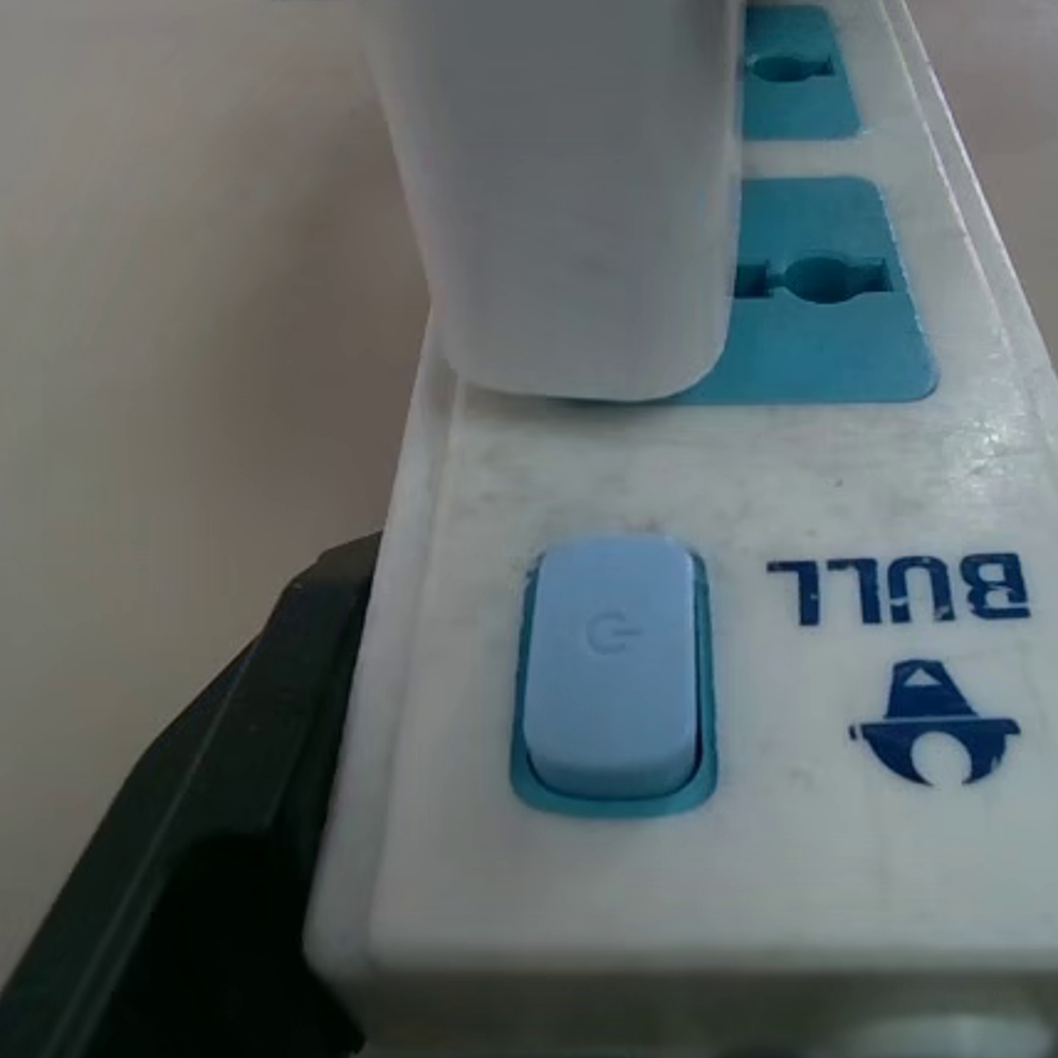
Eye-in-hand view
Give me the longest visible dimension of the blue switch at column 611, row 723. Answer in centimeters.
1.8 cm.
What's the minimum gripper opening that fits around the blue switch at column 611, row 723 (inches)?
0.5 in.
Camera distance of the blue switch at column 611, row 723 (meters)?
0.062 m.
